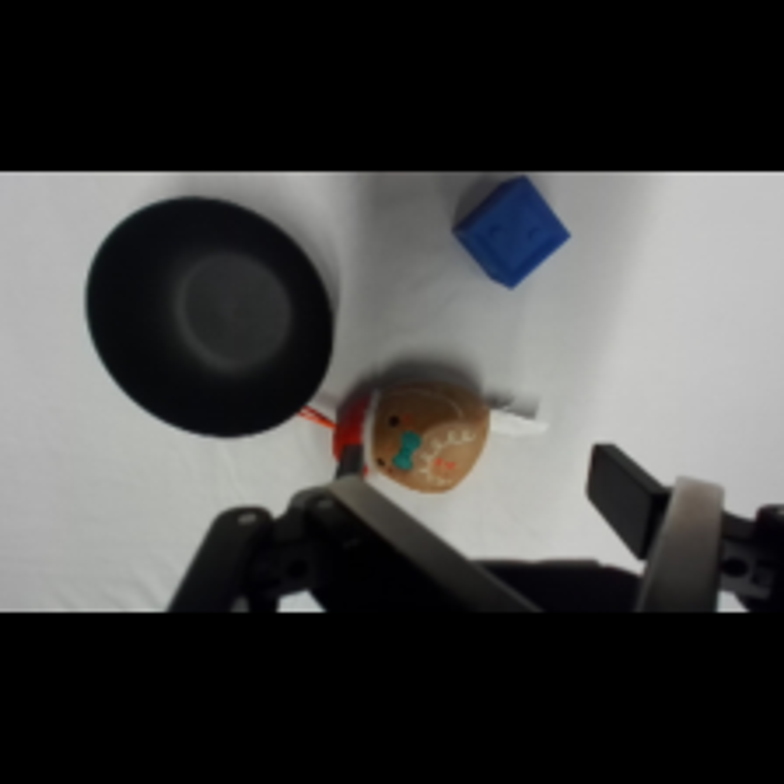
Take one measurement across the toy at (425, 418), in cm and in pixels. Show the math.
True size ≈ 8.5 cm
Opposite edges: (398, 479), (441, 384)
Apparent size = √((441 - 398)² + (479 - 384)²) = 104 px
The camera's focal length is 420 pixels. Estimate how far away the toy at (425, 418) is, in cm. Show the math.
Distance from the camera = focal length × true size / apparent size = 420 × 8.5 / 104 = 34.3 cm
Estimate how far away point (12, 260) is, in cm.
34.2
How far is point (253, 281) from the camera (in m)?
0.35
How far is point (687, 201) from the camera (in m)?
0.35
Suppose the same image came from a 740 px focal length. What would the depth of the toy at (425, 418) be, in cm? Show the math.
Distance from the camera = focal length × true size / apparent size = 740 × 8.5 / 104 = 60.5 cm
